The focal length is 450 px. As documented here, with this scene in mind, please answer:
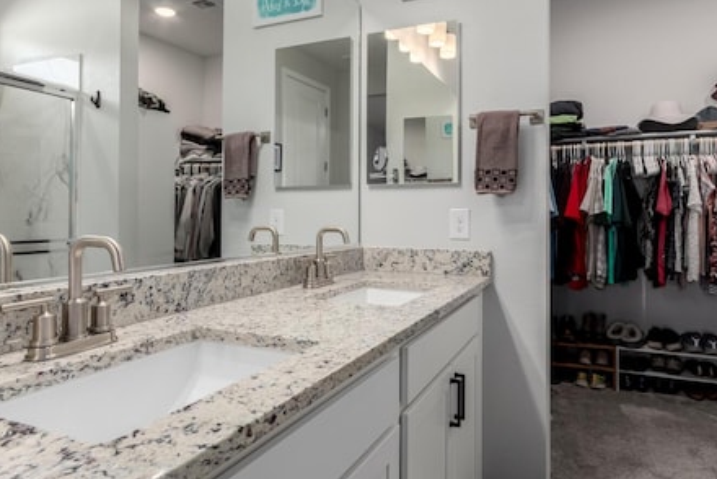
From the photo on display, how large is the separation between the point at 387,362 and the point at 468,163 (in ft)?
3.49

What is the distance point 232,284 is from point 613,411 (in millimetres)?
2355

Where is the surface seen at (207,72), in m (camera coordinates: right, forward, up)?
(-0.43, 1.28, 0.48)

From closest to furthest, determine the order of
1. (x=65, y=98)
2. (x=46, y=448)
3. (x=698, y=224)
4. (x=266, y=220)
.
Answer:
(x=46, y=448)
(x=65, y=98)
(x=266, y=220)
(x=698, y=224)

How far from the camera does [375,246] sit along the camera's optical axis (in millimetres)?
1964

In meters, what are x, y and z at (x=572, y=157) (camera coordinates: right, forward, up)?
(1.39, 2.80, 0.54)

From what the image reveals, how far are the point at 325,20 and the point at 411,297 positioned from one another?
1.16m

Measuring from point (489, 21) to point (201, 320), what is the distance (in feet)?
4.87

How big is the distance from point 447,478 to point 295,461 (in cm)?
83

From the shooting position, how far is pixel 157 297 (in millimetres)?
1094

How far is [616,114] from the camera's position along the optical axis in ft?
10.1

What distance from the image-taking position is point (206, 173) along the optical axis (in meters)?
1.33

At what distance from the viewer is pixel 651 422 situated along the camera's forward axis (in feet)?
7.91

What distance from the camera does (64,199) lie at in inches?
37.3

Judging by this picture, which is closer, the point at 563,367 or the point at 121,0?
the point at 121,0

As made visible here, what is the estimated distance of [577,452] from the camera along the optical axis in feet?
7.04

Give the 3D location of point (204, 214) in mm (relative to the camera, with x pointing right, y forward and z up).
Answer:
(-444, 1331, 78)

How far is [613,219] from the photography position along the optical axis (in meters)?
2.52

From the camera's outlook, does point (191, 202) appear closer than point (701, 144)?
Yes

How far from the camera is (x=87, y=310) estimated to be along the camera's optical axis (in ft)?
2.90

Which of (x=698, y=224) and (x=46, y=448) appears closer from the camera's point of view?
(x=46, y=448)

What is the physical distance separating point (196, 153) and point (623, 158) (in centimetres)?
252

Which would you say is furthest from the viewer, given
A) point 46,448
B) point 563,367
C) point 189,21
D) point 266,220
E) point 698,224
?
point 563,367
